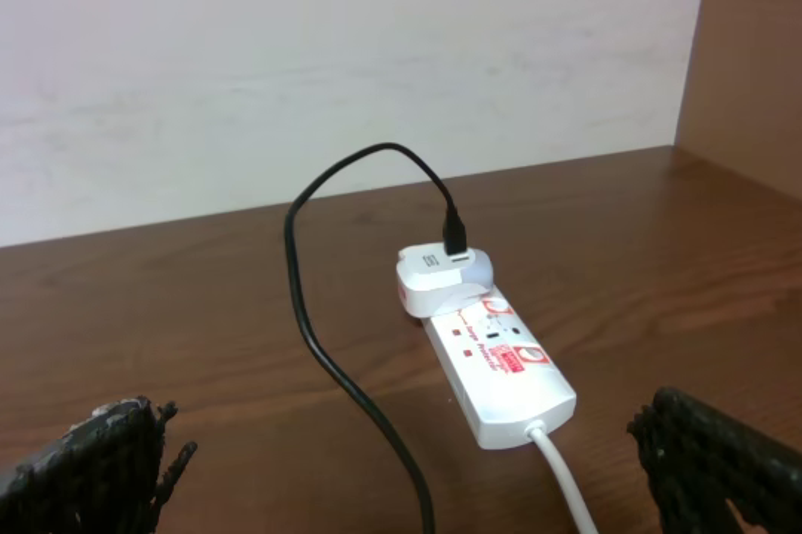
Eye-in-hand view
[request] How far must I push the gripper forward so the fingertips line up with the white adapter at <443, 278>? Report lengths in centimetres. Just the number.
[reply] 24.0
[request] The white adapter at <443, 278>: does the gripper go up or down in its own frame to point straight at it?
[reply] down
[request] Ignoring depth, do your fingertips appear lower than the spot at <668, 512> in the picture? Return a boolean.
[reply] false
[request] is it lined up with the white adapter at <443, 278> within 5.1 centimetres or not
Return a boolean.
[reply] false
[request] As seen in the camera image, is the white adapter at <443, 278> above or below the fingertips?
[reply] above
